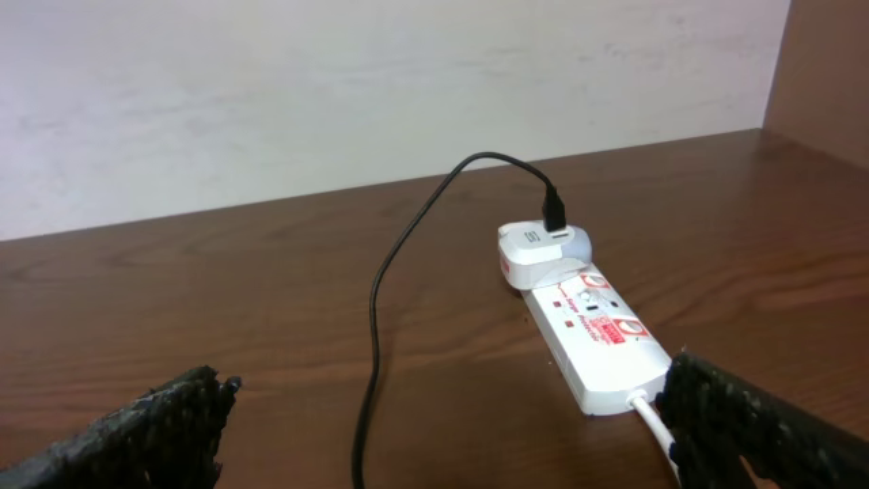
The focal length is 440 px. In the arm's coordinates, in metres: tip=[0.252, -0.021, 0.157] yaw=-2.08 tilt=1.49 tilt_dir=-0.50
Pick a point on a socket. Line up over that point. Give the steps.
Socket: at (591, 334)
Going straight down, the gripper lands: below the image
Offset right in the image ≈ 0.092 m
Offset up in the image ≈ 0.165 m
Image right, in the arm's axes = (cos(yaw), sin(yaw)) = (cos(-2.08), sin(-2.08)) = (-0.487, -0.873)
Image up, in the arm's axes = (-sin(yaw), cos(yaw)) = (0.873, -0.487)
Move = offset right × image right + offset up × image up = 0.092 × (-0.487, -0.873) + 0.165 × (0.873, -0.487) = (0.099, -0.161) m
Target = tip + move = (0.252, -0.021) + (0.099, -0.161) = (0.351, -0.182) m
Distance to move = √(0.099² + (-0.161)²) = 0.189 m
Lined up before moving (within 0.02 m)? 0.189 ≥ 0.02, so no
